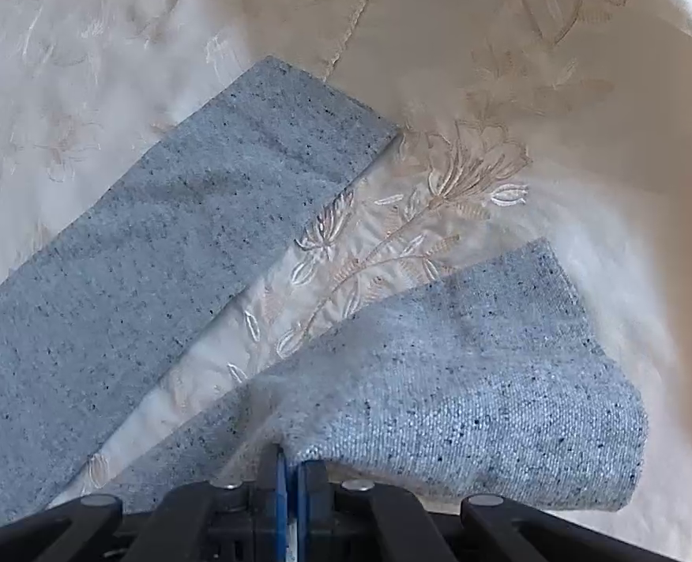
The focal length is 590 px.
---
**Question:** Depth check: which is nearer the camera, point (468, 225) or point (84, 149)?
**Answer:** point (468, 225)

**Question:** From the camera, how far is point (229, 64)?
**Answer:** 43.1 centimeters

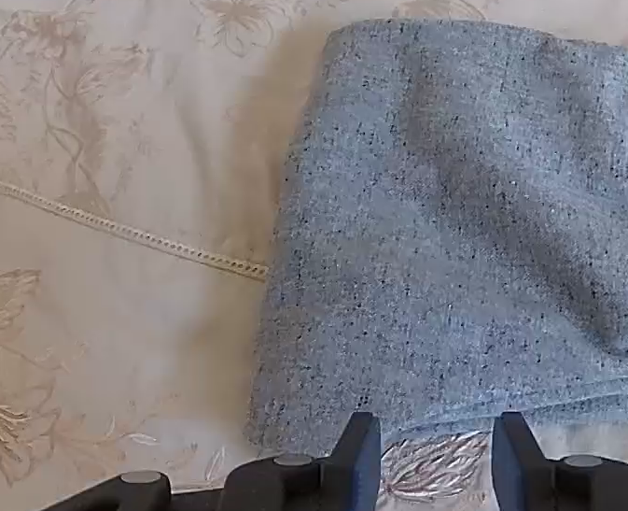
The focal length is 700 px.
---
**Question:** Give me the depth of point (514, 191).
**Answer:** 33.0 centimeters

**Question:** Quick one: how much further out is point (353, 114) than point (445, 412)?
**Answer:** 7.0 centimeters

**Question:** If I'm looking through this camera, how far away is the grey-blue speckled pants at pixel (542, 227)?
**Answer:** 32.1 centimeters

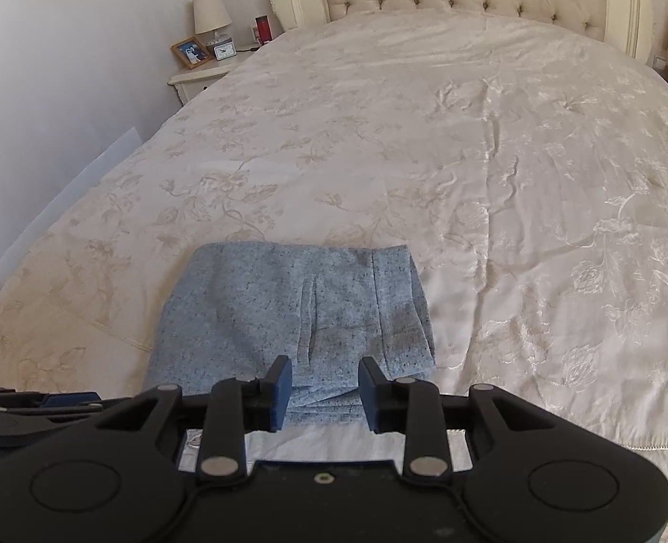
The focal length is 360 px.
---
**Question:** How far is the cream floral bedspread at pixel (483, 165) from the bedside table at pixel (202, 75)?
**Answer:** 160.9 centimeters

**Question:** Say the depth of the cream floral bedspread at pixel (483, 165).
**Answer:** 57.2 centimeters

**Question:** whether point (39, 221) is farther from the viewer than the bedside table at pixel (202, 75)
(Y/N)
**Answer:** N

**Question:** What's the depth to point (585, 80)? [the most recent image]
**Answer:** 82.3 centimeters

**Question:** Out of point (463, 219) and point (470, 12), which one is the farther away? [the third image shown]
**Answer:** point (470, 12)

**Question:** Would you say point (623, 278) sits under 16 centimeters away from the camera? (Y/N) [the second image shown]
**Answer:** N

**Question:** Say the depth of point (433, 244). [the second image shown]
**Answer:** 32.7 centimeters

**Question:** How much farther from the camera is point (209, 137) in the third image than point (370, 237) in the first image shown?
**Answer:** 47.3 centimeters

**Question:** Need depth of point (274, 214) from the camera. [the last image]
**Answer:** 55.1 centimeters

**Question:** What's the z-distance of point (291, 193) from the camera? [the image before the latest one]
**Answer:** 34.7 centimeters

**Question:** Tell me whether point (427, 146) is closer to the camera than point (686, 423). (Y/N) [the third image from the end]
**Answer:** N

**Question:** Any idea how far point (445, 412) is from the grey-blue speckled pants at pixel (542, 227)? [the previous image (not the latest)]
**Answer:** 10.2 centimeters

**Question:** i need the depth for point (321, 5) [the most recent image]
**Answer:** 149.2 centimeters

